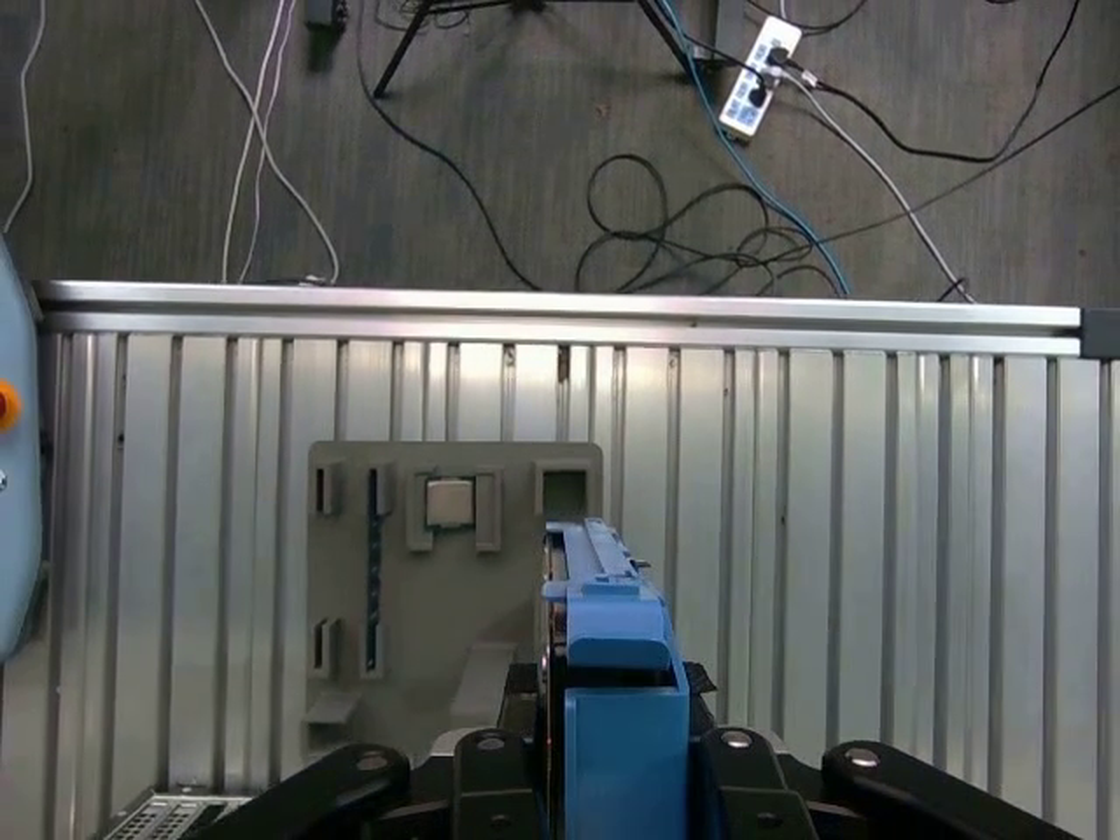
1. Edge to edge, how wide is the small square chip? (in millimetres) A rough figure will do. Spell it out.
thirty-two millimetres
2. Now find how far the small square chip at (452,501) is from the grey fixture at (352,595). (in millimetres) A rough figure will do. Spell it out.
ninety-eight millimetres
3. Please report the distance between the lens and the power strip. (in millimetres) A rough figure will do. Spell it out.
one thousand three hundred forty-one millimetres
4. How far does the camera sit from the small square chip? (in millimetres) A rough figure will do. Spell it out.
four hundred eighty-one millimetres
